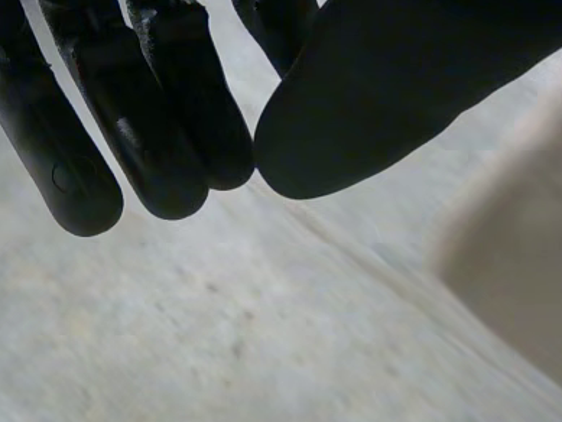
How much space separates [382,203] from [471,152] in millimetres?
119

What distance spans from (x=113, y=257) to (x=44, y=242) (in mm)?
134

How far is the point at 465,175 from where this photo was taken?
0.665 meters

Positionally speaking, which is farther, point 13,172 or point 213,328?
point 13,172

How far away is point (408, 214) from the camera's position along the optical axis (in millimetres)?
659

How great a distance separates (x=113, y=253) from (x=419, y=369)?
424 millimetres

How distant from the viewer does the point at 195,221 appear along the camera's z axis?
74.5 cm

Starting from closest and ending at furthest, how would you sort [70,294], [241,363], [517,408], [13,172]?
[517,408] → [241,363] → [70,294] → [13,172]

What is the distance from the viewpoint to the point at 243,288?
2.196 ft

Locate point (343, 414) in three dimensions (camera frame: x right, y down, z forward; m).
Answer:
(0.060, 0.200, 0.560)

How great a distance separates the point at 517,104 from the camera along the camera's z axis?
2.282 feet

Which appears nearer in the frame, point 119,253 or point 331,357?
point 331,357

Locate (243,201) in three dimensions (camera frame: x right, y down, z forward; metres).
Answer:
(-0.050, -0.012, 0.740)

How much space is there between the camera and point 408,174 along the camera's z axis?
0.689 m

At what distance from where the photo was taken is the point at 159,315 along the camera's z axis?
0.684 metres

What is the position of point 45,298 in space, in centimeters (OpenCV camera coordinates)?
(-32.3, 12.0, 75.2)

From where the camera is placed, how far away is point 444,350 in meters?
0.566

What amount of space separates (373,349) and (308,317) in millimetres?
80

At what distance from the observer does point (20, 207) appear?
0.866 m

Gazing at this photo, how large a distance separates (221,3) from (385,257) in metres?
0.586

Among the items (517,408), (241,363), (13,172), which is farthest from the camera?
(13,172)

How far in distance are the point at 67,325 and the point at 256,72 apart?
45.8cm
